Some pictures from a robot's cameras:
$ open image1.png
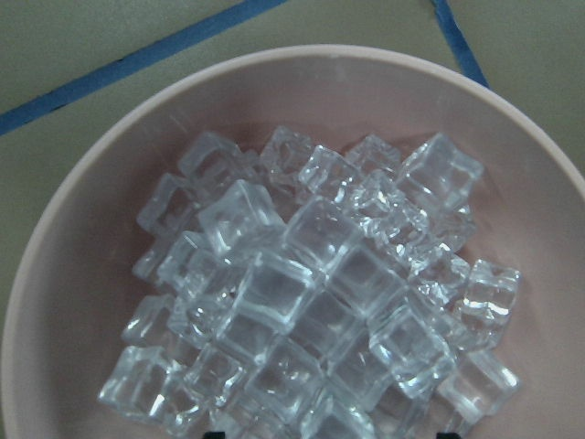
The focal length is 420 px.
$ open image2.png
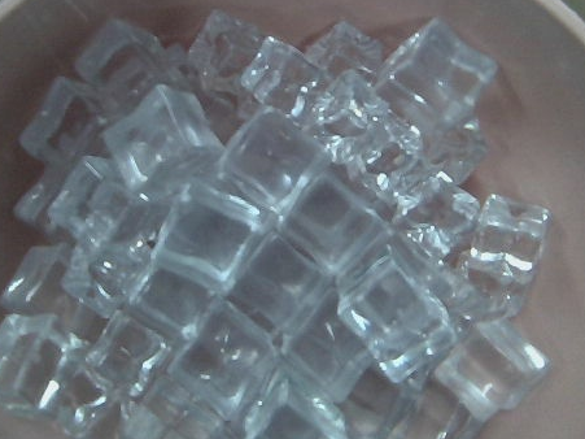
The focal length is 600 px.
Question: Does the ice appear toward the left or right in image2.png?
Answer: right

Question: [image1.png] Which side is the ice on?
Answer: right

